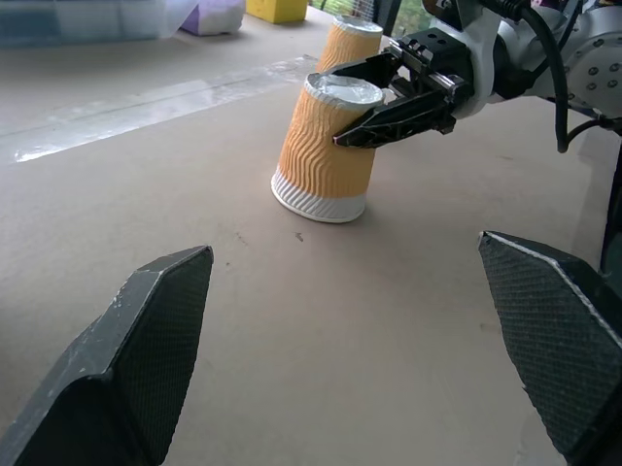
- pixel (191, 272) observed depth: 86mm.
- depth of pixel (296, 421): 159mm.
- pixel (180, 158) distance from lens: 286mm.
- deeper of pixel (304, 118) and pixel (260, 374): Pixel (304, 118).
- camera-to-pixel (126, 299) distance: 69mm.
